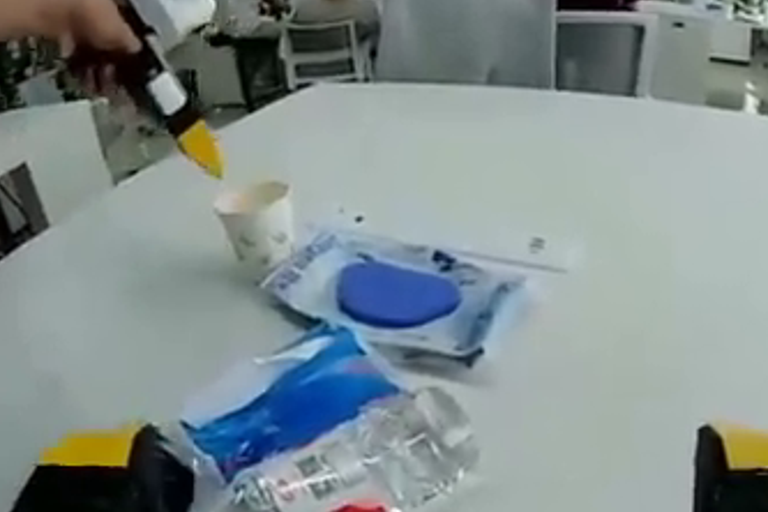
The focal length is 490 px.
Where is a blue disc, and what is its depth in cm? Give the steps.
Location: (379, 294)
Edge pixels: (337, 295), (460, 295)
Span in pixels = 460 - 337 = 123 px
Physical span: about 10.4 cm
Distance from the camera = focal length * physical span / span in pixels = 490 * 10.4 / 123 = 41.4 cm
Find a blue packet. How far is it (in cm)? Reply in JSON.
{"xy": [270, 404], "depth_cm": 28.4}
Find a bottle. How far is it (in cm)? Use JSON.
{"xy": [300, 506], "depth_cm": 20.4}
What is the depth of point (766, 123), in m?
0.776
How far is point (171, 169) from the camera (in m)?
0.800
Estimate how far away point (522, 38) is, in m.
1.119
